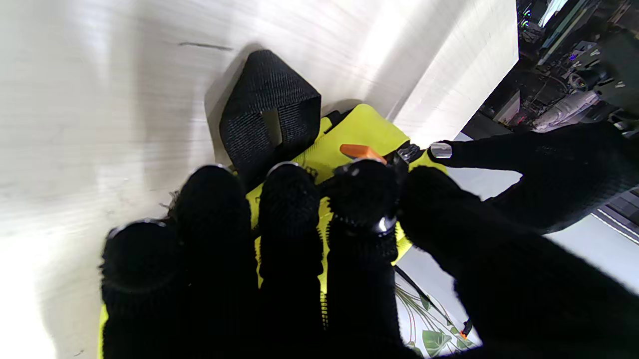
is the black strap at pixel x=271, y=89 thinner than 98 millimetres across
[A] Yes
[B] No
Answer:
[A] Yes
